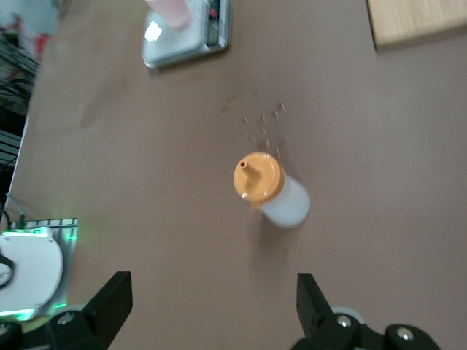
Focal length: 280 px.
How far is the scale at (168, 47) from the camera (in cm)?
62.9
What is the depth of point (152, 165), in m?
0.570
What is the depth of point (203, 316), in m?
0.446
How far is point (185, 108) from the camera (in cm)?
57.7
